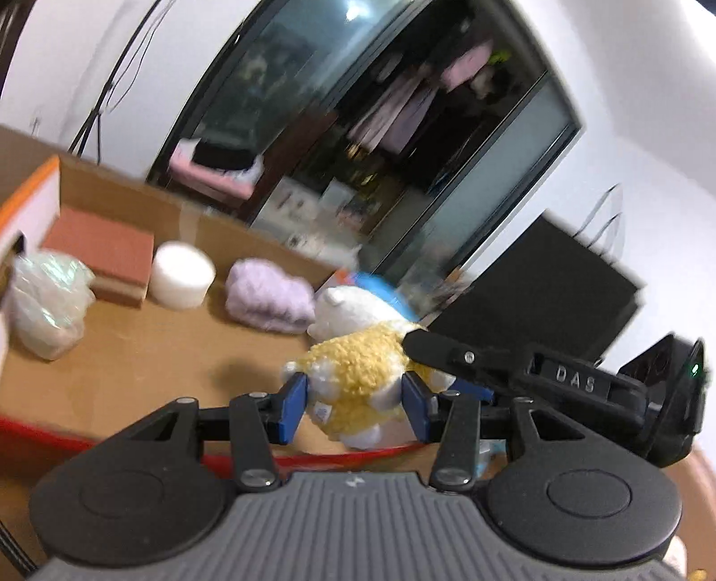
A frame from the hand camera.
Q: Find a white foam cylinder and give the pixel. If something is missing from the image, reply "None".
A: [183, 281]
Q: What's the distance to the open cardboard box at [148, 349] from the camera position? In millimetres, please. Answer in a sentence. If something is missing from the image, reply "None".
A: The open cardboard box at [148, 349] has a depth from the camera of 210 millimetres.
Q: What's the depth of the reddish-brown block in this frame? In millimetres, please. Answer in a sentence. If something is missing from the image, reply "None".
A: The image puts the reddish-brown block at a depth of 200 millimetres.
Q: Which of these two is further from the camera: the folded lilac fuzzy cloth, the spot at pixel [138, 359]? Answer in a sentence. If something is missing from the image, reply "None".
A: Between the folded lilac fuzzy cloth and the spot at pixel [138, 359], the greater distance from the camera belongs to the folded lilac fuzzy cloth.
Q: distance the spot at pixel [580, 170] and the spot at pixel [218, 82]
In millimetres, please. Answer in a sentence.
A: The direct distance between the spot at pixel [580, 170] and the spot at pixel [218, 82] works out to 2676 millimetres.
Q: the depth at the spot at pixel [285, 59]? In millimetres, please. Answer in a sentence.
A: The spot at pixel [285, 59] is at a depth of 1371 millimetres.
